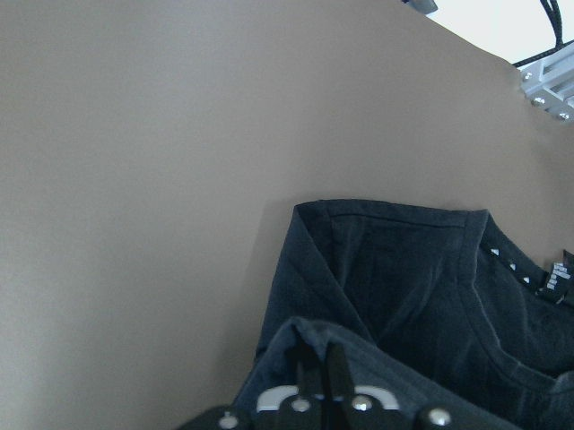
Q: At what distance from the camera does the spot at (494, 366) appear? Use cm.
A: 30.8
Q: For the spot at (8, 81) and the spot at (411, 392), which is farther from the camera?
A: spot at (8, 81)
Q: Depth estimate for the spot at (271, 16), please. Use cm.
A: 33.0
